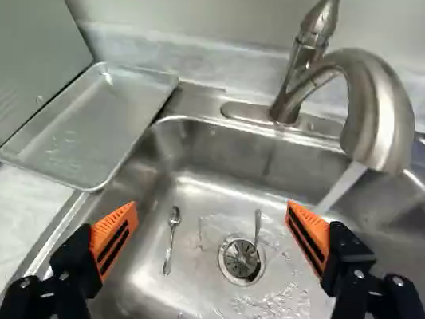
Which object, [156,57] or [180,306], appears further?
[156,57]

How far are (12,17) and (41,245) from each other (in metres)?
0.376

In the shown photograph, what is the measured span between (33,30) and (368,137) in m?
0.537

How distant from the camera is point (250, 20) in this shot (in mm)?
375

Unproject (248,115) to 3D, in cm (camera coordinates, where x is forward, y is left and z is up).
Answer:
(40.8, -7.6, 9.3)

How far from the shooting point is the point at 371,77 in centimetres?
15.5

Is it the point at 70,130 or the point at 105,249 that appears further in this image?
the point at 70,130

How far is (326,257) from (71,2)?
67.2 centimetres

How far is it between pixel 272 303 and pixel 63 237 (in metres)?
0.426

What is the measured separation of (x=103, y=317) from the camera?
0.324 m

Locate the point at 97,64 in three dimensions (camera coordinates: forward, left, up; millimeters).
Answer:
(480, 293, 242)

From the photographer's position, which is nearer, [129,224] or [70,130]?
[129,224]

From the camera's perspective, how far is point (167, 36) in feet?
1.402

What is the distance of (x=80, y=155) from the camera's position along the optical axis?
1.155ft

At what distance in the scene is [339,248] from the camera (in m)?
0.111

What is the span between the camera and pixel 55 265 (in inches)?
3.88

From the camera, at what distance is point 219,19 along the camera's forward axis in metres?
0.389
